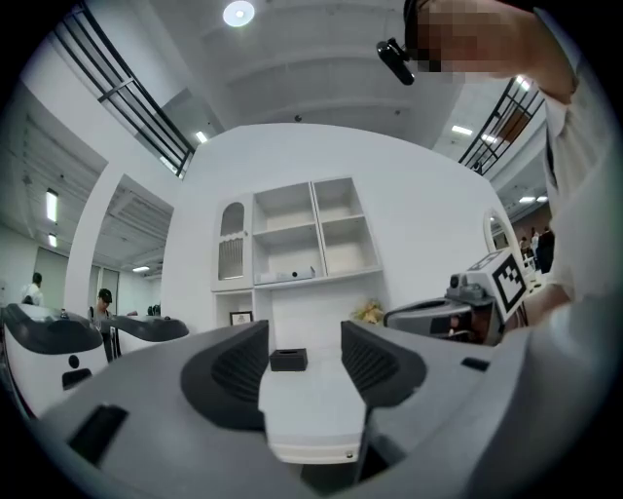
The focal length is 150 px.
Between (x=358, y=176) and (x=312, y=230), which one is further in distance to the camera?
(x=358, y=176)

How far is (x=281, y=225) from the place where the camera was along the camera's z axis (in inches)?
44.63

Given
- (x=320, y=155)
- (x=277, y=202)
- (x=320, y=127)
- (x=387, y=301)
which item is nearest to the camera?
(x=387, y=301)

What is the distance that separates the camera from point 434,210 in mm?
1028

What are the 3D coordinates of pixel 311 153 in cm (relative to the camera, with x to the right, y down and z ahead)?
(1.6, -99.3, 135.8)

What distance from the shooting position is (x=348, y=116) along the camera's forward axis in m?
3.24

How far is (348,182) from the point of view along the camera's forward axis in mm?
946

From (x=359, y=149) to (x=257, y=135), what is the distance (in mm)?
1351

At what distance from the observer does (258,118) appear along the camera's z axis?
3.07 meters

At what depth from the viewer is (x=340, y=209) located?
1126 millimetres

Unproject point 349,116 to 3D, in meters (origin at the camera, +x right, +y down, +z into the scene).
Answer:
(1.121, -3.778, 3.242)

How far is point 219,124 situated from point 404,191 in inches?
161.08

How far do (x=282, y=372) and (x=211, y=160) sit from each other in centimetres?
243.8

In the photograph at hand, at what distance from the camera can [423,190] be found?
43.18 inches

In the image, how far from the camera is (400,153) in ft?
4.16

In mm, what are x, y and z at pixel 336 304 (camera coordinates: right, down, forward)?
(168, 358, 912)

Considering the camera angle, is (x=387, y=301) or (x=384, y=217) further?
(x=384, y=217)

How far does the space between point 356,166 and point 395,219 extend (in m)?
0.64

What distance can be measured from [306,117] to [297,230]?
426.7 cm

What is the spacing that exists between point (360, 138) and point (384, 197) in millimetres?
864

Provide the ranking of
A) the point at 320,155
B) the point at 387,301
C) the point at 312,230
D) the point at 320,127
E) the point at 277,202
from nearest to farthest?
the point at 387,301 → the point at 312,230 → the point at 277,202 → the point at 320,155 → the point at 320,127

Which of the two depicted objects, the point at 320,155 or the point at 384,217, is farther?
the point at 320,155

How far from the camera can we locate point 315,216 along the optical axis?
0.85 meters
